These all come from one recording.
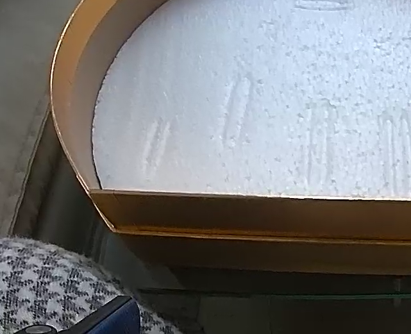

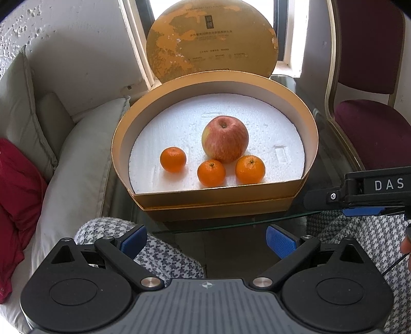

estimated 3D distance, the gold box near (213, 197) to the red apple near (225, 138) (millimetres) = 96
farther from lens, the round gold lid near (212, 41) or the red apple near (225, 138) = round gold lid
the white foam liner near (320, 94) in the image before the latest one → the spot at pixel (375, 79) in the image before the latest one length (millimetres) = 43
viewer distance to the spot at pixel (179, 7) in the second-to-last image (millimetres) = 417
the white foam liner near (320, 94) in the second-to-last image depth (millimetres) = 328
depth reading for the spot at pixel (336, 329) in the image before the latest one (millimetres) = 613
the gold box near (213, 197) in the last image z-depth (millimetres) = 250
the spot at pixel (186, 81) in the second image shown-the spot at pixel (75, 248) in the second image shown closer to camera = spot at pixel (75, 248) in the second image shown
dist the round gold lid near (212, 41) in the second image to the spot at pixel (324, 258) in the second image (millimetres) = 523
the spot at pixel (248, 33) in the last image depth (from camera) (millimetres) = 400
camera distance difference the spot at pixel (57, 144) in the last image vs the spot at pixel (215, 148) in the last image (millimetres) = 192
